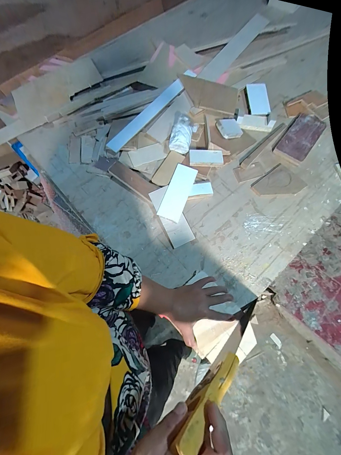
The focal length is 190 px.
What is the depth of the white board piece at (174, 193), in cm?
56.2
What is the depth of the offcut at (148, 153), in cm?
62.7
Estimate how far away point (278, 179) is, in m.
0.57
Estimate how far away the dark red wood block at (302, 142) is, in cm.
62.6
